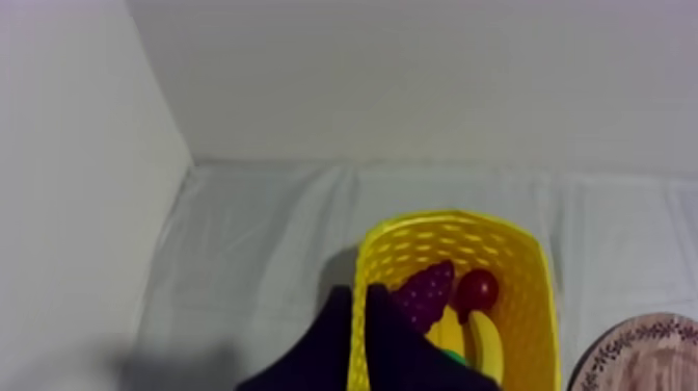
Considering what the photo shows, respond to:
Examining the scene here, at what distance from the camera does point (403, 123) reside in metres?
0.537

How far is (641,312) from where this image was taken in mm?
401

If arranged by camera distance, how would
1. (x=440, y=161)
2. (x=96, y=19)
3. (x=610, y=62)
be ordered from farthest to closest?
(x=440, y=161) > (x=610, y=62) > (x=96, y=19)

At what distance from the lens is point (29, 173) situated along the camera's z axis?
0.279m

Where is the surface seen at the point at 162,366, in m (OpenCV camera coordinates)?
(-0.229, 0.206, 0.425)

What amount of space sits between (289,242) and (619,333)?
17.36 inches

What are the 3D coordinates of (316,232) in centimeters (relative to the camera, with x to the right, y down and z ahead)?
(-4.2, 4.4, 52.6)

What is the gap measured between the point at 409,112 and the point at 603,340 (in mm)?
385

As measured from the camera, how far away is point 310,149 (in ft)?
1.926

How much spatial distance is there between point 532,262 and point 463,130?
227mm

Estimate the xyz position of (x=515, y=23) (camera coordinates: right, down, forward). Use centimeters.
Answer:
(19.3, -20.2, 40.3)

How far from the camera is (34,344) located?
0.876 ft

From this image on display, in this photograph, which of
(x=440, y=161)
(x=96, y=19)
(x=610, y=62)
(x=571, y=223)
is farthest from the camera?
(x=440, y=161)

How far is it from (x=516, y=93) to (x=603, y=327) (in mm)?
318

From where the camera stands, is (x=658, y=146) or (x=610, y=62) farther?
(x=658, y=146)

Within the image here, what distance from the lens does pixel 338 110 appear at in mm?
529

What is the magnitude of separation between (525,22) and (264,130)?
1.250 feet

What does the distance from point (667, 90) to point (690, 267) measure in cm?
25.8

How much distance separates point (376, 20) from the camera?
1.386ft

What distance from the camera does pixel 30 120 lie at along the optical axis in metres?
0.281

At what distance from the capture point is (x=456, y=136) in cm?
54.4

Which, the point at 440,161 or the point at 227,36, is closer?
the point at 227,36

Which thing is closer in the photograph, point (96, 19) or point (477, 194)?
point (96, 19)
